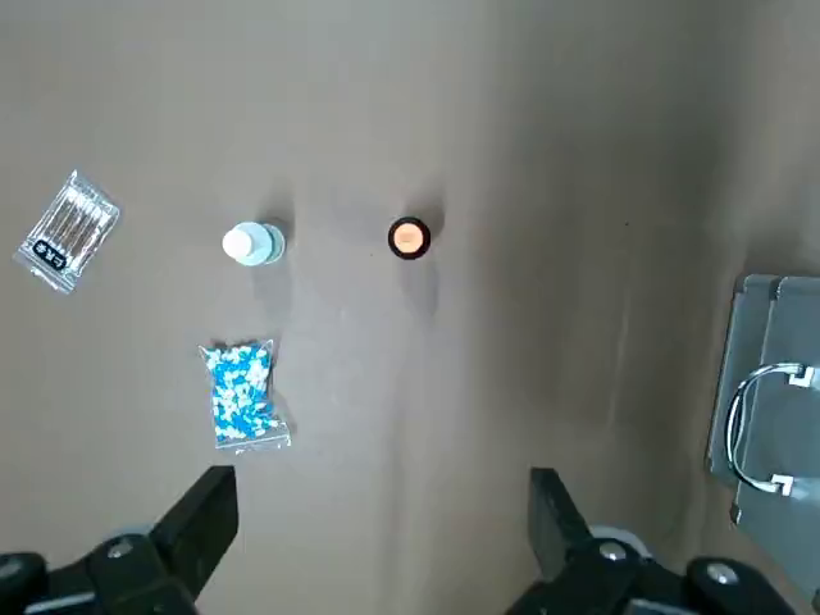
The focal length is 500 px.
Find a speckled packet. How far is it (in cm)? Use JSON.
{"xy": [249, 422], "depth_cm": 61.1}
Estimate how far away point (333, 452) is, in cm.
62.1
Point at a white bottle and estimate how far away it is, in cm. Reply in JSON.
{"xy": [254, 244], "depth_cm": 50.6}
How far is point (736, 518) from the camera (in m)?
0.501
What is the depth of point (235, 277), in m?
0.597
